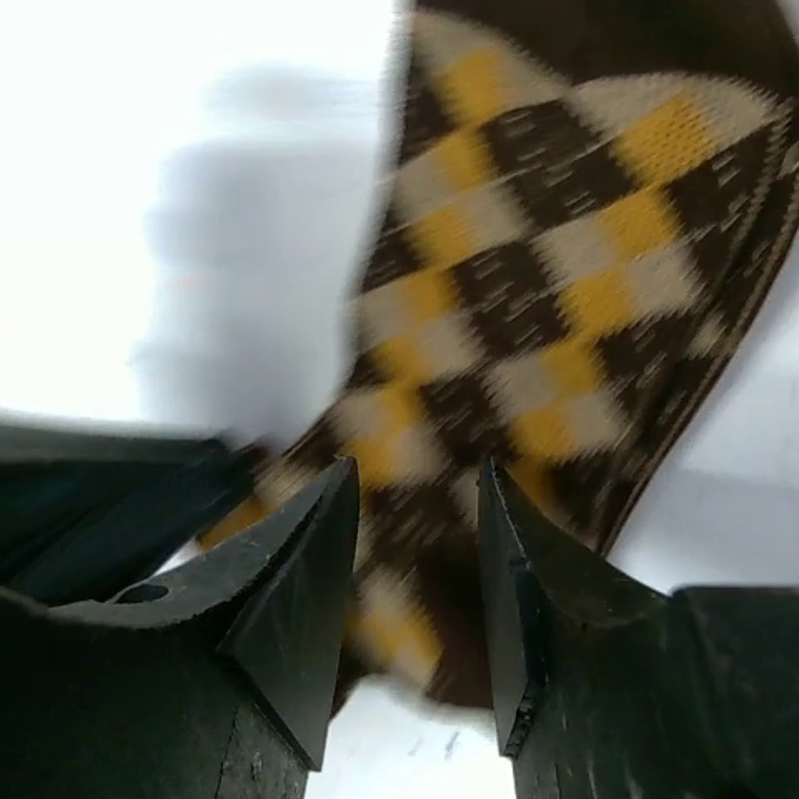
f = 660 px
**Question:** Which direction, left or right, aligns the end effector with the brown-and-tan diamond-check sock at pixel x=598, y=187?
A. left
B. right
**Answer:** B

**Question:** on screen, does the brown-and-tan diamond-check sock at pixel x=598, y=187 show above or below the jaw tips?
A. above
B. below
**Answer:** A

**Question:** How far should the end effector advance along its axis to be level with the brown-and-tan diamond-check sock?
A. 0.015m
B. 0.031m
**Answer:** B

